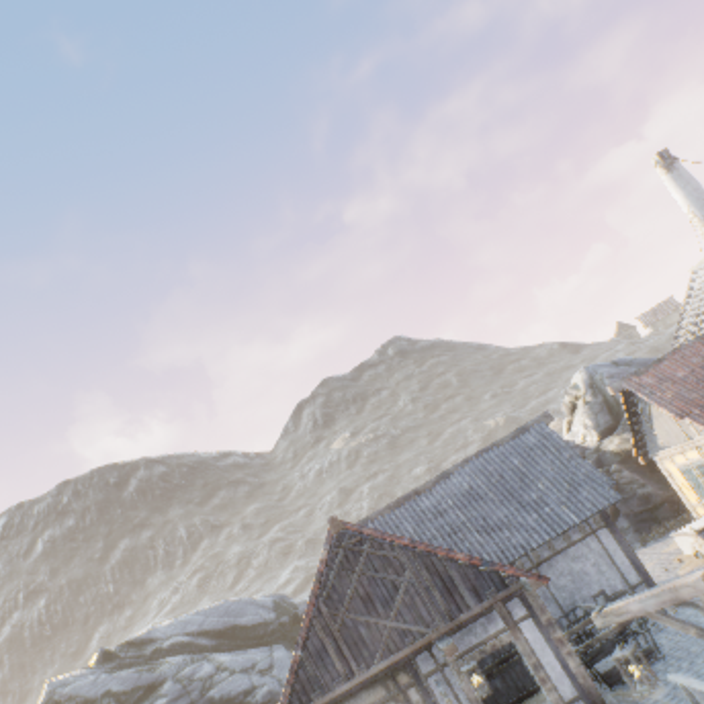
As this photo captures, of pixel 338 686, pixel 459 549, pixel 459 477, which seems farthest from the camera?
pixel 459 477

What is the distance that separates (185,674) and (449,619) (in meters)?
19.5

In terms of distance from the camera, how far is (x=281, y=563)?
75647mm

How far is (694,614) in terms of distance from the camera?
15894 mm

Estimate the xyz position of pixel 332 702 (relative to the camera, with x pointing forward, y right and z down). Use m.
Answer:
(12.55, -0.43, 7.13)

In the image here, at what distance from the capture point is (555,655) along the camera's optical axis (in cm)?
1292

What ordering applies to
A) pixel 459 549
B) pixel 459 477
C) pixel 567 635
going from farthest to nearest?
pixel 459 477 → pixel 459 549 → pixel 567 635

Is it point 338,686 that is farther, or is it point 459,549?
point 459,549

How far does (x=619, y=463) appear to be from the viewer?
28.2 m

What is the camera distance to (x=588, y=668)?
47.0 feet

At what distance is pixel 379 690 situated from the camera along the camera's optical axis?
12.7m

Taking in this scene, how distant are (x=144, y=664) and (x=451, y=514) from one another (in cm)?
1886

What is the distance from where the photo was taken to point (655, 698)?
12.6 m

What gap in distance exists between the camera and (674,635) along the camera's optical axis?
15.3 metres

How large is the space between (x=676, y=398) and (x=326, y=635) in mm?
14351

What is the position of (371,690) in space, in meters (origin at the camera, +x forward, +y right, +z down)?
(12.67, 0.35, 6.92)

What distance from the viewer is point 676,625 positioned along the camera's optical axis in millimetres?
7957

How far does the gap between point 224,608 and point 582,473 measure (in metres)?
21.9

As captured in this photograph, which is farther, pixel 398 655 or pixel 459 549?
pixel 459 549

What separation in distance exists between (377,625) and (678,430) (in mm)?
13665

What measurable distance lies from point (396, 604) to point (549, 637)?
10.3ft

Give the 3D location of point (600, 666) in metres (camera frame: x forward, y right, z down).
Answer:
(15.42, 5.86, 7.59)
